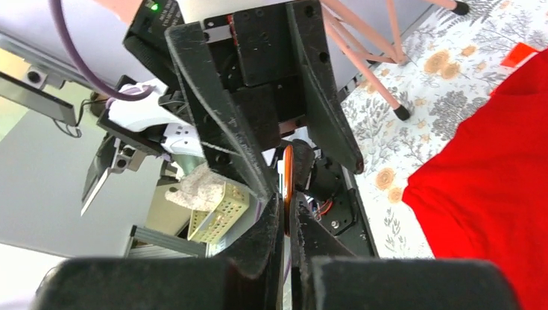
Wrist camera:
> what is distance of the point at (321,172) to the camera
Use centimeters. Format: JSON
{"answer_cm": 59.2}
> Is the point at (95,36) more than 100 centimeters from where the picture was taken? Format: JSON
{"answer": false}
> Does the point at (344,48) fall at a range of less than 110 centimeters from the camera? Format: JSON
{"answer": true}
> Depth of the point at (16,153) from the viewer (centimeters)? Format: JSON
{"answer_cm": 206.6}
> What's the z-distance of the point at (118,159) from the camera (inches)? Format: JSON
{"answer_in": 29.9}
